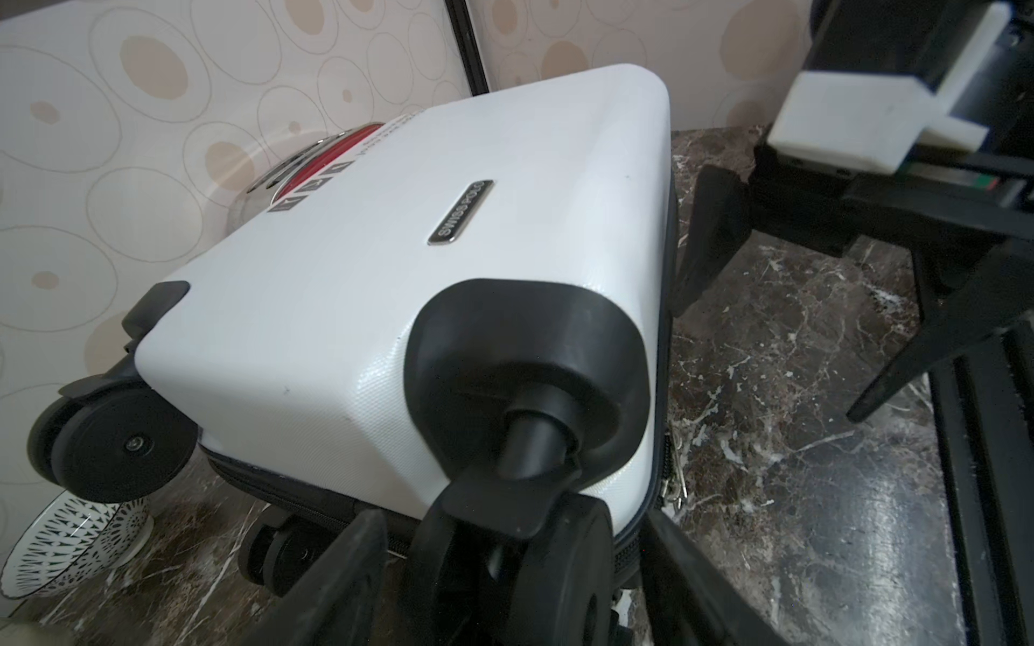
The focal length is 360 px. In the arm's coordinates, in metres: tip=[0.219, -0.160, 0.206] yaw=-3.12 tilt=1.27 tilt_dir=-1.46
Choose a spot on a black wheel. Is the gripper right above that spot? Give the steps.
Black wheel: pixel (124, 445)
Going straight down, the gripper lands at: (513, 526)
Offset right in the picture ≈ -0.228 m
Offset up in the picture ≈ 0.066 m
Picture right, in the arm's axes = (cos(yaw), sin(yaw)) = (cos(-3.12), sin(-3.12)) = (-1.000, -0.022)
Picture up, in the arm's axes = (-sin(yaw), cos(yaw)) = (0.022, -1.000)
Move = offset right * picture right + offset up * picture up = -0.228 * (-1.000, -0.022) + 0.066 * (0.022, -1.000) = (0.229, -0.061) m
Goal = tip + move = (0.219, -0.160) + (0.229, -0.061) = (0.448, -0.221) m
Distance to move = sqrt(0.229^2 + (-0.061)^2) = 0.237 m
Lined up (within 0.02 m)? 0.237 >= 0.02, so no
